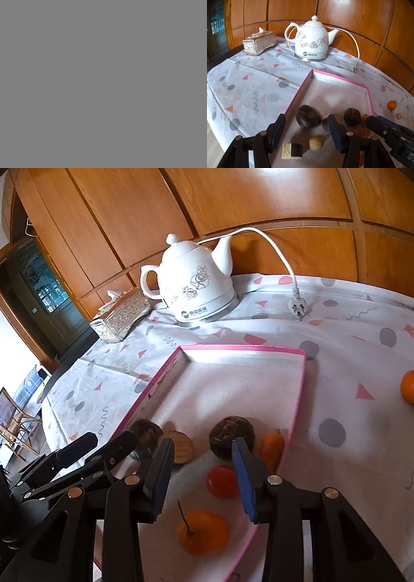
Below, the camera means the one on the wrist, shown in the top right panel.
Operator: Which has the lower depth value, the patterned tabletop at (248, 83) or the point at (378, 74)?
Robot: The patterned tabletop at (248, 83), it seems.
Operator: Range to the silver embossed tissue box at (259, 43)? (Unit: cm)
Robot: I'd estimate 36.8 centimetres.
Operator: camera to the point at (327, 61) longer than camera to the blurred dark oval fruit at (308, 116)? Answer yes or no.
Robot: yes
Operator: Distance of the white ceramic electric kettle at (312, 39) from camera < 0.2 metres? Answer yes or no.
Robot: no
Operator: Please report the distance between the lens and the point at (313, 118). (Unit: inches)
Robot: The depth is 5.9 inches.
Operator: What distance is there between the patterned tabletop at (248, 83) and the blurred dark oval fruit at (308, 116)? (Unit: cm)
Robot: Somewhere around 22.0 centimetres.
